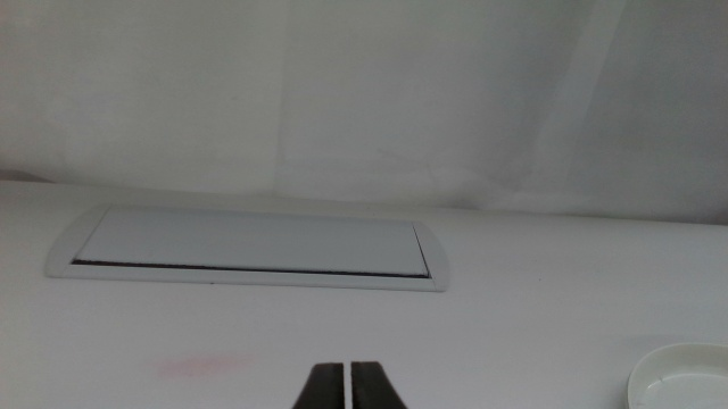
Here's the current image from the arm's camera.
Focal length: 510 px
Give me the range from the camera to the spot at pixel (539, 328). By my estimate, the spot at pixel (539, 328) is 42.0 centimeters from the camera.
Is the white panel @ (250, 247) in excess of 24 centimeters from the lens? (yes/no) Yes
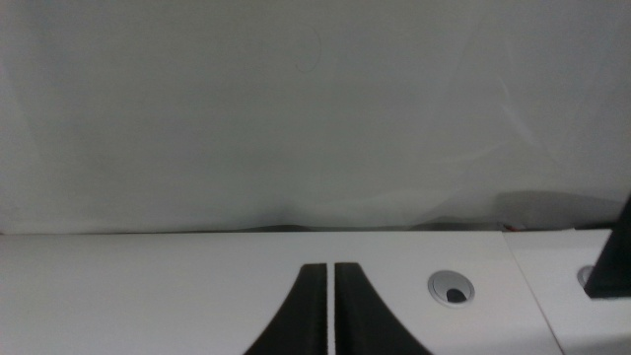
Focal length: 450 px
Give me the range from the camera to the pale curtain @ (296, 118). By my estimate, the pale curtain @ (296, 118) is 52.6 centimeters from the camera.
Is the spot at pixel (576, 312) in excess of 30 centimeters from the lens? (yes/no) Yes
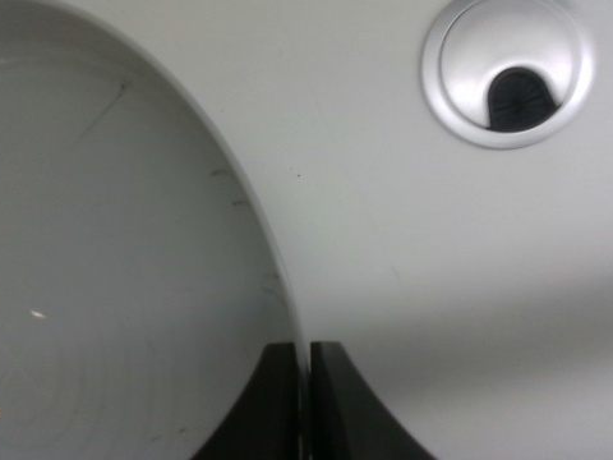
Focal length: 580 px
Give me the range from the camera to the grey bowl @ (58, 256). By my estimate, the grey bowl @ (58, 256) is 16.0 centimeters from the camera.
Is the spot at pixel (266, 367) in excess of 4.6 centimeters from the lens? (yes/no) Yes
